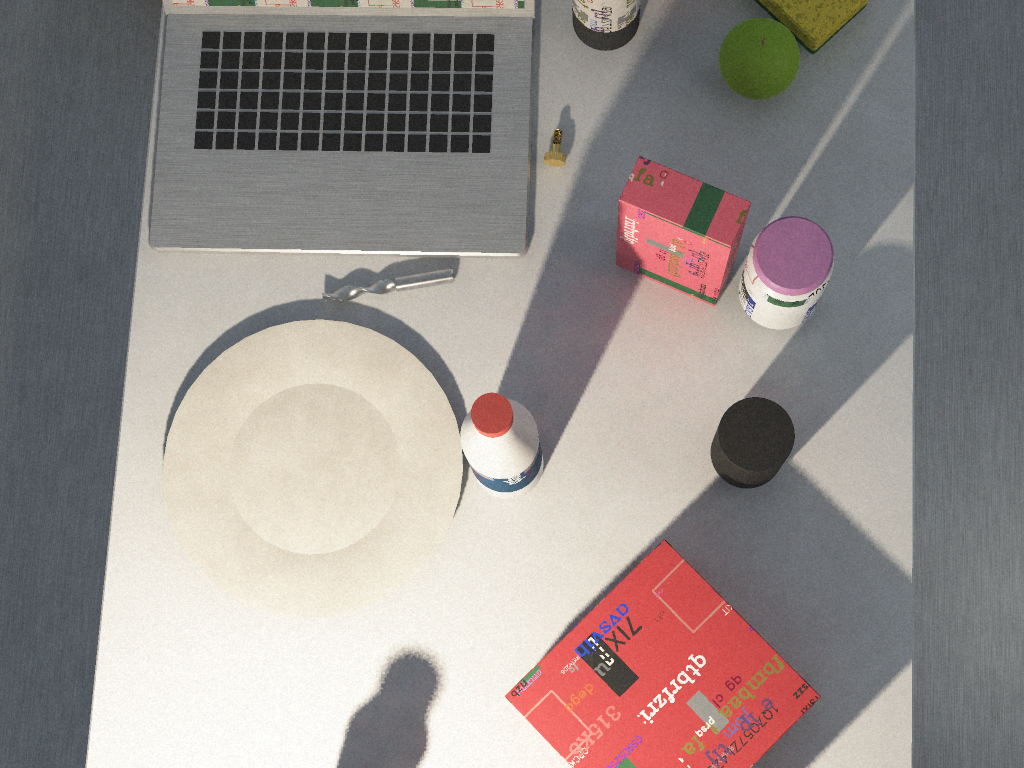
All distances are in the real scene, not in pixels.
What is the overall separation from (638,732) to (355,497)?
1.033 ft

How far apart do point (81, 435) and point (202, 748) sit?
1.094m

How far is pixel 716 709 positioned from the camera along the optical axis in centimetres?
129.7

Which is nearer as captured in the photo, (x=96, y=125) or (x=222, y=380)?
(x=222, y=380)

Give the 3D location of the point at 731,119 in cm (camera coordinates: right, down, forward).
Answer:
(19.4, -23.4, 147.9)

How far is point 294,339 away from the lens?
1444mm

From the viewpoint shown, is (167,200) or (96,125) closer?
(167,200)

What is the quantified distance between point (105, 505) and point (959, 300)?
1245 mm

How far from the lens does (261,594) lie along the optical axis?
140.0cm

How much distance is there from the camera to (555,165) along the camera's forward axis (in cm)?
147.5

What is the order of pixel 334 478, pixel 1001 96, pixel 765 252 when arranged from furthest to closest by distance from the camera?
pixel 1001 96
pixel 334 478
pixel 765 252

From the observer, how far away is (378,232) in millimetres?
1461

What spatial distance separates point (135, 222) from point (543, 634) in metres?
1.291

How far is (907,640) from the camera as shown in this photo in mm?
1379

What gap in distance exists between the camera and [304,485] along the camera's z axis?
1426 mm

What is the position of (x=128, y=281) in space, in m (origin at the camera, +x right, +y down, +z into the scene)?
(-0.559, -0.149, 2.441)

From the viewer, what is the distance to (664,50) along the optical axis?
4.906 ft
